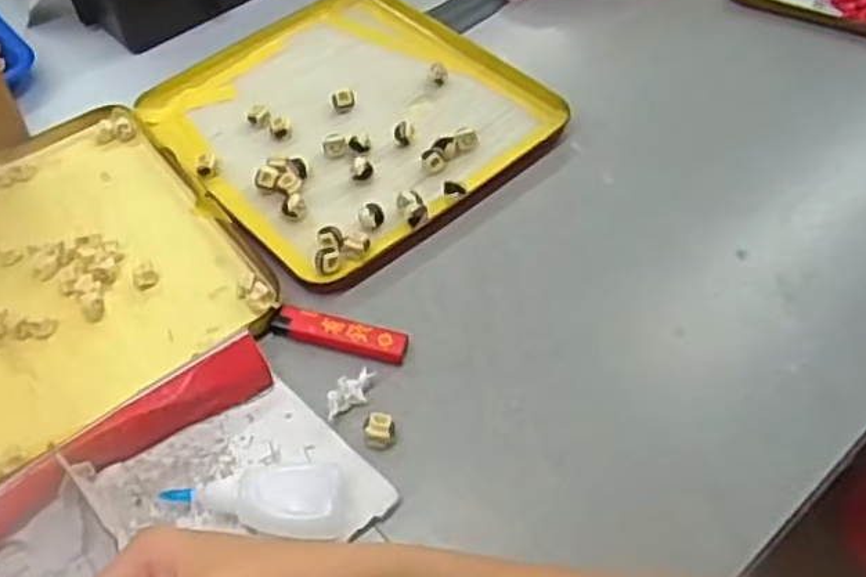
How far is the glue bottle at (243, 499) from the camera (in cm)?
41.2
